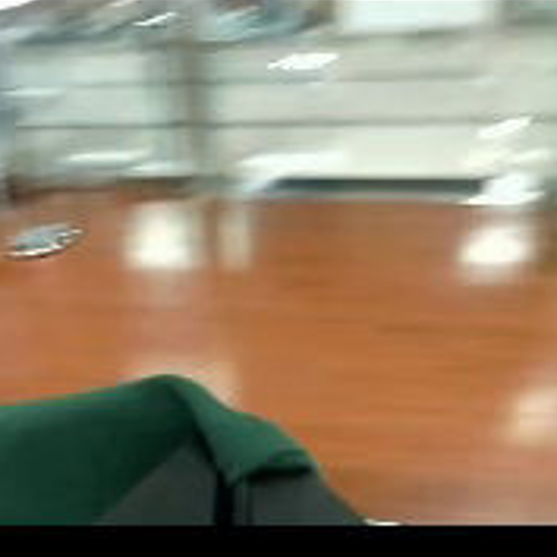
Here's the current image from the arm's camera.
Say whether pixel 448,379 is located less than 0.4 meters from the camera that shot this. no
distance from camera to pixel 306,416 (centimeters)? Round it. 99
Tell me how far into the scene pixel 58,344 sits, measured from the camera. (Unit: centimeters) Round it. 115
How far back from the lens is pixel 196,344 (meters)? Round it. 1.13
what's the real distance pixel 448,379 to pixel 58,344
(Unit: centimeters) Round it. 61
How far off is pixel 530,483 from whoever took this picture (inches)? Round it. 35
